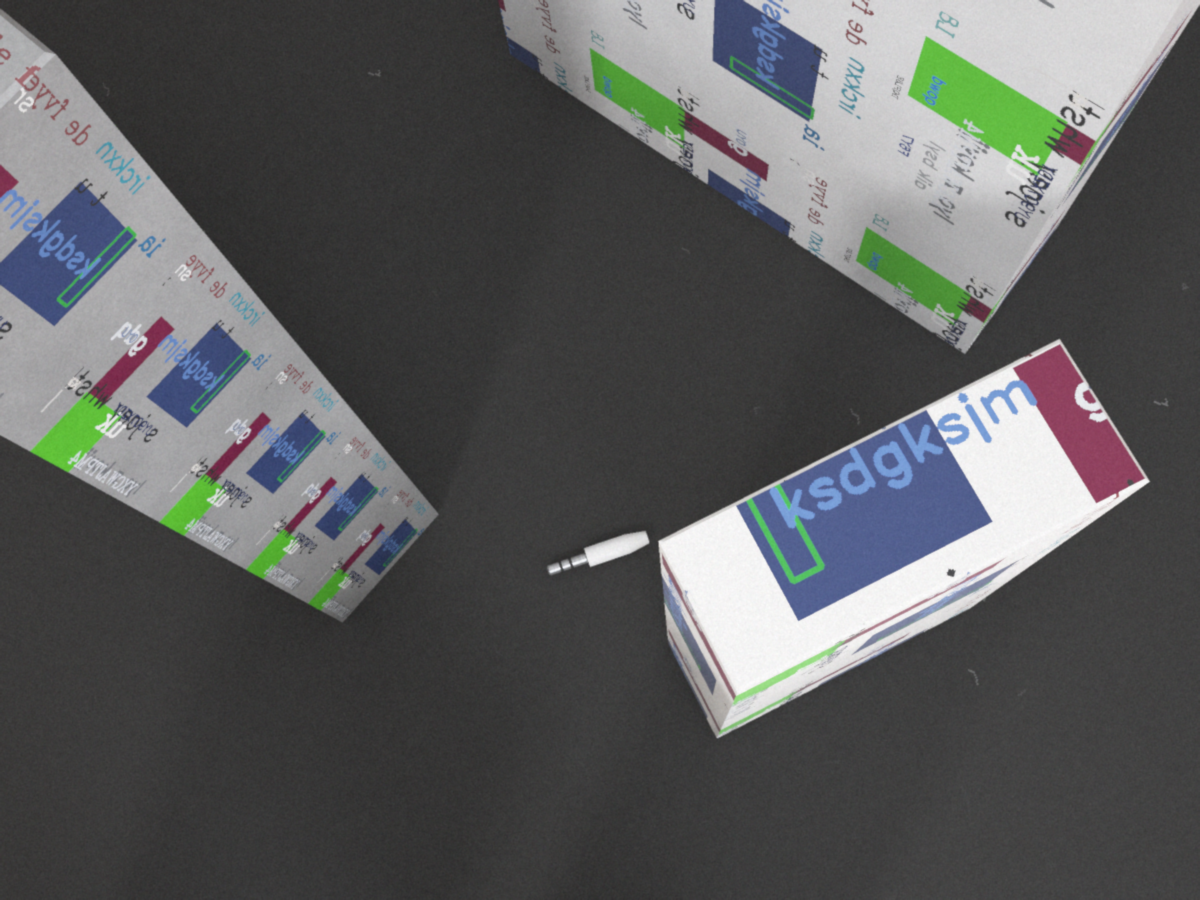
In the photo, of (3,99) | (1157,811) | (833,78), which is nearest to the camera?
(3,99)

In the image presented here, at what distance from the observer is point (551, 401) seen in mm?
480

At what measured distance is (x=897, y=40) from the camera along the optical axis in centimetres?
34.2

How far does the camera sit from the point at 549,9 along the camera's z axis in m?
0.459

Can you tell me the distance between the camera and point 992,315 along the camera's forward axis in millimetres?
474

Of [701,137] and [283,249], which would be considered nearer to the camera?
[701,137]

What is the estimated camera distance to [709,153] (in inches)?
18.60

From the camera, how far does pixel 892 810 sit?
43.8cm

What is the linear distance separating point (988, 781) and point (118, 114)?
0.395 m

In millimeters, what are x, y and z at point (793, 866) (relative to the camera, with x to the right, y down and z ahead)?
(62, 133, 435)

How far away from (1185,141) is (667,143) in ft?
0.610

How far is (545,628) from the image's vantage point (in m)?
0.459

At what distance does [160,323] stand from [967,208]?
0.236 metres

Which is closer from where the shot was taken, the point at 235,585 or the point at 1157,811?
the point at 1157,811

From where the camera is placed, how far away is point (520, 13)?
1.565ft

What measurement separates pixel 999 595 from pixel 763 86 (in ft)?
0.602

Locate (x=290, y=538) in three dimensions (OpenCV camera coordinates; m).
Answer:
(-0.084, 0.024, 0.372)
